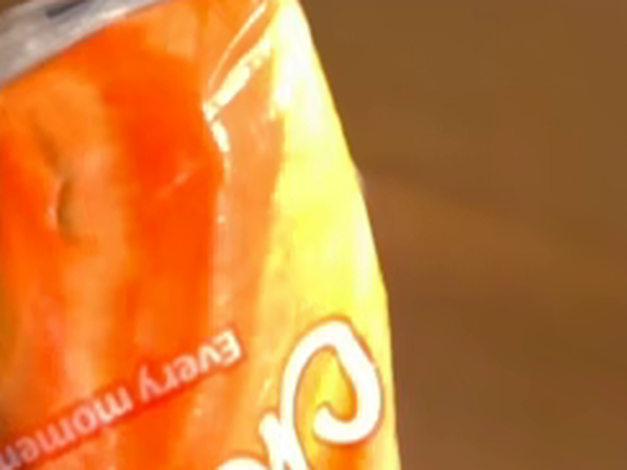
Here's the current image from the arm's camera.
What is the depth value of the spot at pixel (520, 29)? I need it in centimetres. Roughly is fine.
53 centimetres
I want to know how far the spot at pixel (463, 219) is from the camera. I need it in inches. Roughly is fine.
28 inches
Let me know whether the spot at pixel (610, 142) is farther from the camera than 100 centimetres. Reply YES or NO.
NO
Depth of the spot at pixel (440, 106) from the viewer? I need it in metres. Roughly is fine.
0.61 metres
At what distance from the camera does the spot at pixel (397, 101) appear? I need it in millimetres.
599 millimetres
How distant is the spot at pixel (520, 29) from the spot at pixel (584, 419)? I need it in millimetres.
346 millimetres
